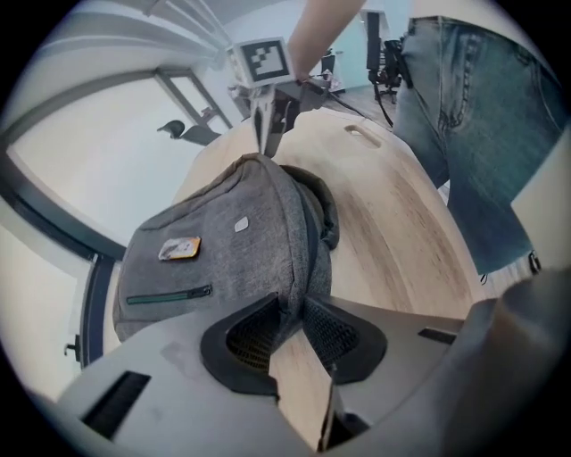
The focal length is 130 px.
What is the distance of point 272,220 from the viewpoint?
14.3cm

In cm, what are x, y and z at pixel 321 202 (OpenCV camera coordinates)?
(4.0, -3.0, 15.5)

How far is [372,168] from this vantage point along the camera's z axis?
17.7cm

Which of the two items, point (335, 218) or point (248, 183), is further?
point (248, 183)

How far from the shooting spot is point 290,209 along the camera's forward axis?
0.419 feet

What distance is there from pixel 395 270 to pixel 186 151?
1.223 m

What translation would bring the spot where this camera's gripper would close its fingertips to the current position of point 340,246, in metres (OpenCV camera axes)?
(0.050, -0.032, 0.033)

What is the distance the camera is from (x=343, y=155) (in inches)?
8.36

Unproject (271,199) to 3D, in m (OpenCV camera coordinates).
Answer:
(-0.019, -0.032, 0.151)

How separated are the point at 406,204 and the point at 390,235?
5.0cm

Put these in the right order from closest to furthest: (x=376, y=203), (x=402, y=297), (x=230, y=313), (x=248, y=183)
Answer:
(x=230, y=313) < (x=402, y=297) < (x=376, y=203) < (x=248, y=183)

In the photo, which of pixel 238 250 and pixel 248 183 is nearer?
pixel 238 250

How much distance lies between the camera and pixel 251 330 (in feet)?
0.214

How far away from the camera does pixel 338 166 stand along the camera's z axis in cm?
20.3

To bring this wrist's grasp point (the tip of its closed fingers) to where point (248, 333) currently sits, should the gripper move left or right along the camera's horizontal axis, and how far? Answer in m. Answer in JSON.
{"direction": "left", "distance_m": 0.030}

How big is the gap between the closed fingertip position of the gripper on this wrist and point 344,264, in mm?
58

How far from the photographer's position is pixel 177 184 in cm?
81.7

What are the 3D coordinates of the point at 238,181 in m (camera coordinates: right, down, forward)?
(-0.078, -0.073, 0.200)

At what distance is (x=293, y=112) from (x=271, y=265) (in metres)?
0.246

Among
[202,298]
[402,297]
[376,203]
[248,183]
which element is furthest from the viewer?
[248,183]

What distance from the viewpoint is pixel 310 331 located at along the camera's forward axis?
8.7cm

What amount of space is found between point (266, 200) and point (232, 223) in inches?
2.02

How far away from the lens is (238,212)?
0.165 meters

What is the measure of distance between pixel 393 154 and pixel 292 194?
0.196 m

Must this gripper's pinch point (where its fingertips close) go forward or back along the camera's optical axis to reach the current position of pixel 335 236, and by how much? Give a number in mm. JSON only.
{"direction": "forward", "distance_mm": 34}

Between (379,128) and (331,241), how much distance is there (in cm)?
28.2

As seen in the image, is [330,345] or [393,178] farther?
[393,178]
